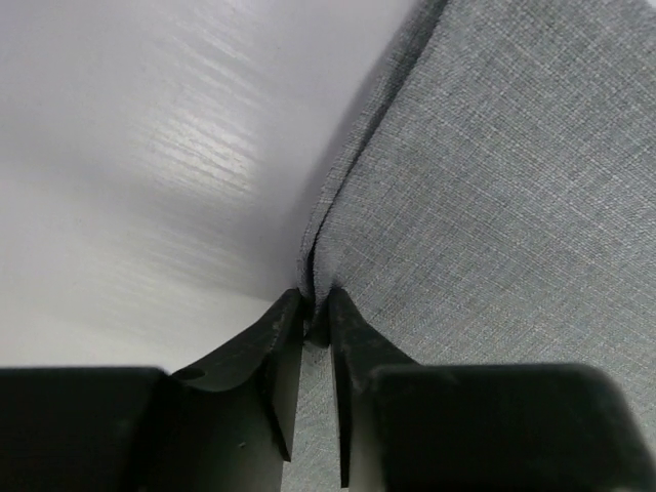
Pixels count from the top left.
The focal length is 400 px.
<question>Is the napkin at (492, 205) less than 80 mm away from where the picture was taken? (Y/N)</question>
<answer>N.</answer>
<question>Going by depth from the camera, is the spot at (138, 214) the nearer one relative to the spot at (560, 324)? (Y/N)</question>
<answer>Y.</answer>
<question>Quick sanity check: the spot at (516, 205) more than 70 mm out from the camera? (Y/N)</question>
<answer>Y.</answer>
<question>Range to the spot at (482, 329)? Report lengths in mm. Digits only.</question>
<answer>156</answer>
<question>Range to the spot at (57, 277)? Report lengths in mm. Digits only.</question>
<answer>143</answer>
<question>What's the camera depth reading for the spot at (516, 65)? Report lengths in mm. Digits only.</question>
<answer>113</answer>
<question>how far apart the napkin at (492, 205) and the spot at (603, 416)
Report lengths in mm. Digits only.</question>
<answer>109</answer>
